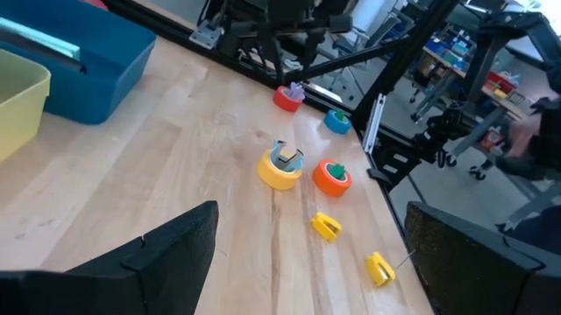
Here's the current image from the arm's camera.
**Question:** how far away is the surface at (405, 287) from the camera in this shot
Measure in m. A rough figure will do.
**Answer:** 0.37

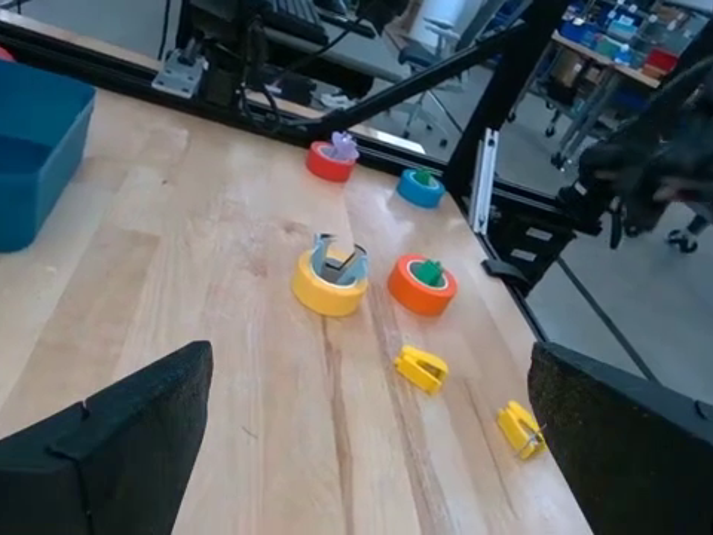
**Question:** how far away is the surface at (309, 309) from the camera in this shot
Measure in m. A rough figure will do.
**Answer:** 0.39

